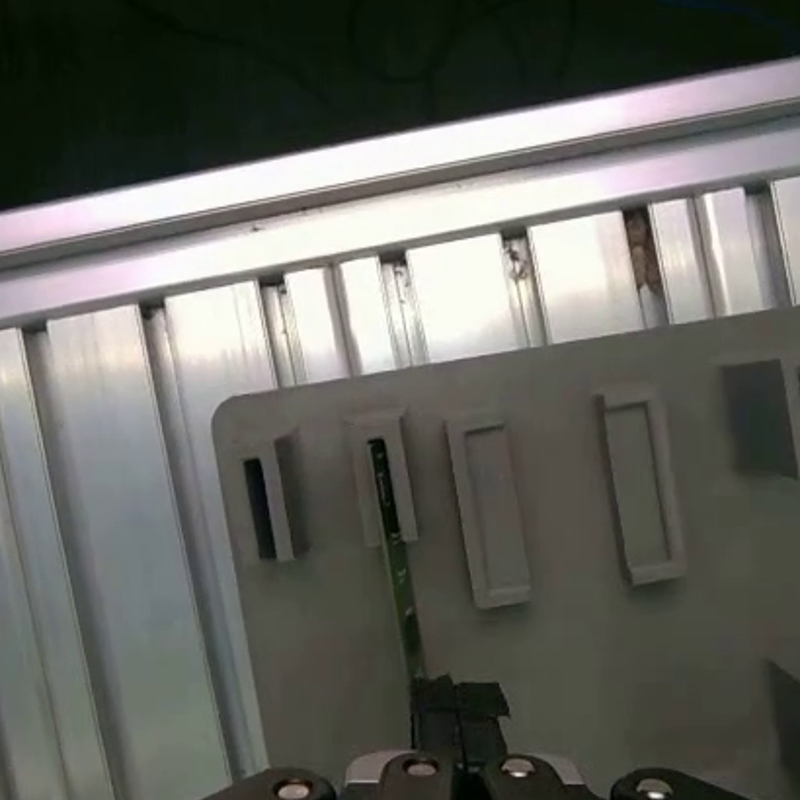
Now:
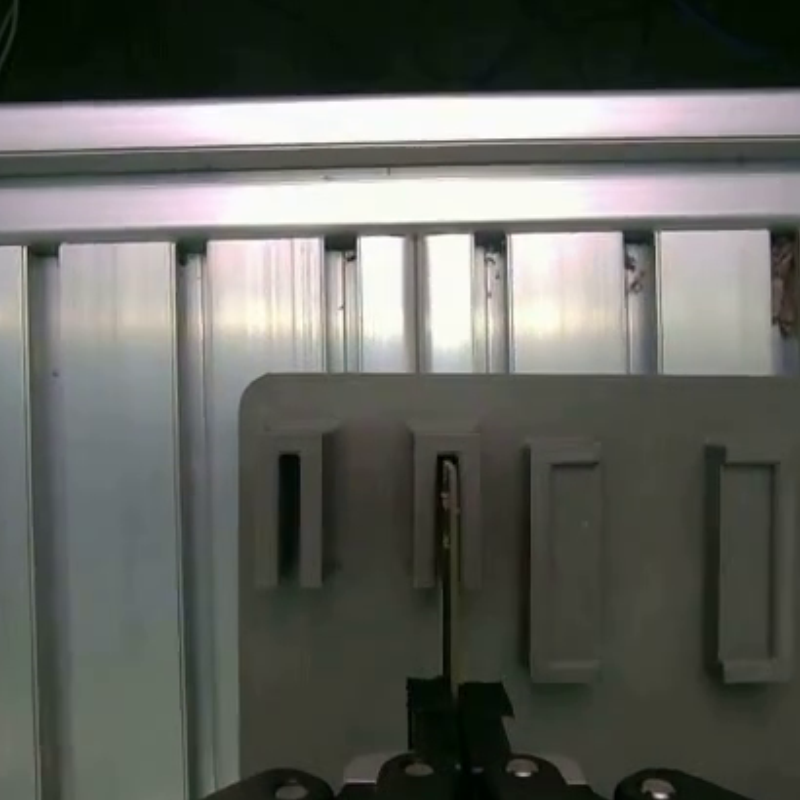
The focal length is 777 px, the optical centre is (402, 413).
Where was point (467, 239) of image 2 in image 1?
[373, 260]
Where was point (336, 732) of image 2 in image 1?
[332, 675]
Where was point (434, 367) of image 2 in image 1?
[363, 369]
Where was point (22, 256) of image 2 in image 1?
[18, 336]
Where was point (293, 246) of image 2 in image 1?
[234, 290]
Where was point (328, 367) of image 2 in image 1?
[279, 383]
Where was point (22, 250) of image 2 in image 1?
[17, 331]
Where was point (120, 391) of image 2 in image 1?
[114, 430]
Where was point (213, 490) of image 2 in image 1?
[203, 498]
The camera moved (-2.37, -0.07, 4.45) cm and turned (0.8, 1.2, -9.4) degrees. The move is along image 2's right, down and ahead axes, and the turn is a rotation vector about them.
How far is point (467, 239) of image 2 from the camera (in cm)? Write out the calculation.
In image 1: (373, 260)
Lens distortion: small
Without the rotation = (373, 260) rotated by (-0.8, -1.2, 9.4) degrees = (381, 267)
Parallax in x = 381 - 467 = -86 px
Pixels from centre = 381 - 402 = -21 px
Depth = (focal length × move right - pixels from centre × move ahead) / parallax = (777 × (-2.37) - (-21) × 4.45) / (-86) = (-1841.49 - (-93.45)) / (-86) = -1748.04 / (-86) = 20.3 cm
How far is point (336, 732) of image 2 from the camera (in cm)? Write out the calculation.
In image 1: (332, 675)
Lens distortion: small
Without the rotation = (332, 675) rotated by (-0.8, -1.2, 9.4) degrees = (272, 671)
Parallax in x = 272 - 336 = -64 px
Pixels from centre = 272 - 402 = -130 px
Depth = (focal length × move right - pixels from centre × move ahead) / parallax = (777 × (-2.37) - (-130) × 4.45) / (-64) = (-1841.49 - (-578.5)) / (-64) = -1262.99 / (-64) = 19.7 cm
